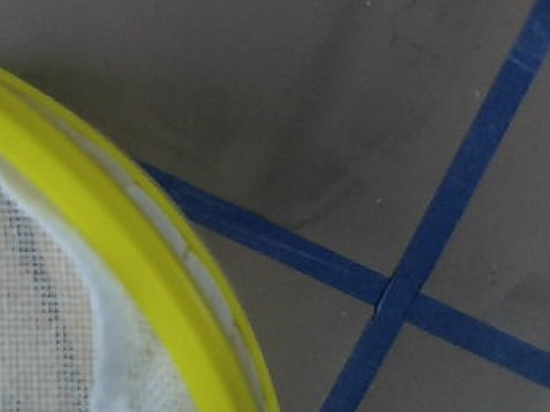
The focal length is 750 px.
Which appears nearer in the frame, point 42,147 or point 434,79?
point 42,147

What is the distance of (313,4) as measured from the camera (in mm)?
220

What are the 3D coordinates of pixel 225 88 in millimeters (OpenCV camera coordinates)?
(-15, -35, 222)

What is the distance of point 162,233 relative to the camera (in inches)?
5.25

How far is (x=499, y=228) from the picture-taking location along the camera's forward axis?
9.02 inches

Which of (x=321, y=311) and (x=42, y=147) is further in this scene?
(x=321, y=311)

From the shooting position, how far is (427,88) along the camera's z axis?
22.4 centimetres

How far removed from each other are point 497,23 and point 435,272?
74mm

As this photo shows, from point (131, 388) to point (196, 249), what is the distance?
3.3 centimetres

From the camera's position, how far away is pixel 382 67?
22.3cm

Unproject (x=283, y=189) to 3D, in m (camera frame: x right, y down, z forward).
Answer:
(0.003, -0.005, 0.226)

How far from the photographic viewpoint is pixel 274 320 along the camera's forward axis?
23.0 centimetres

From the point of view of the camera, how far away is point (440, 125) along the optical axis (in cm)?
22.5

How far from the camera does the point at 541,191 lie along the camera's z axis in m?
0.228

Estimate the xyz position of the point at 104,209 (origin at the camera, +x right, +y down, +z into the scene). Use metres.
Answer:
(-0.028, 0.000, 0.120)

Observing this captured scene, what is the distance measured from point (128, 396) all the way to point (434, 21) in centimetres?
13.7

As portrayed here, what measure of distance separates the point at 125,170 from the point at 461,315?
0.422ft

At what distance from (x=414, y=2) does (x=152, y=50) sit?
0.076 m

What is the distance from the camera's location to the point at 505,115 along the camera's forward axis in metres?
0.226

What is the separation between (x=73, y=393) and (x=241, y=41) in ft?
0.361
